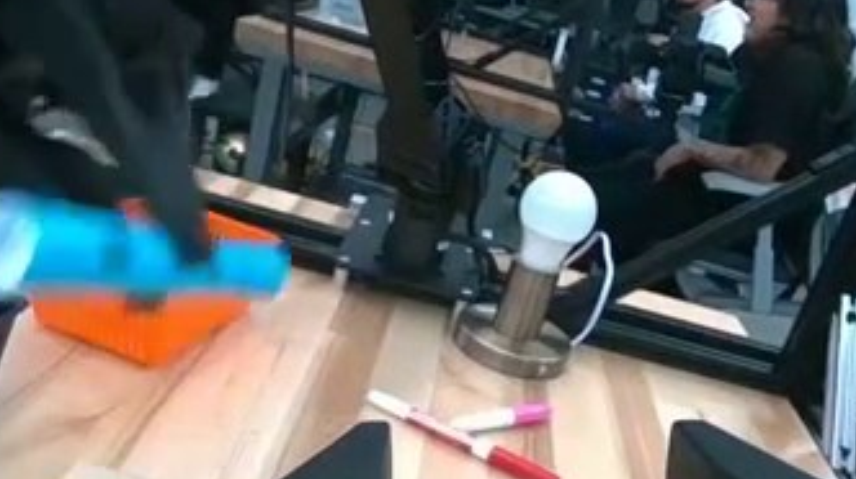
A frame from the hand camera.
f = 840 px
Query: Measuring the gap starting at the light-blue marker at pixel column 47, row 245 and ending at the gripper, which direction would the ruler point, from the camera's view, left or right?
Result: right
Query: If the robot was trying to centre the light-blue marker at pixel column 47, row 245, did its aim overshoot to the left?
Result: no
